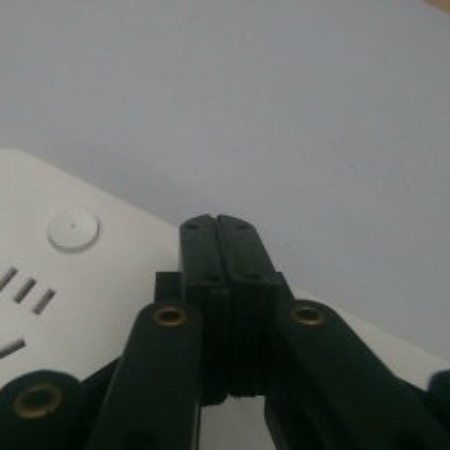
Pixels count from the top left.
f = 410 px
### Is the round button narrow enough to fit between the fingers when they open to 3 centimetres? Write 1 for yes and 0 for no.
1

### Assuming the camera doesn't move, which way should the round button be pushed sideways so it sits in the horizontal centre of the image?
right

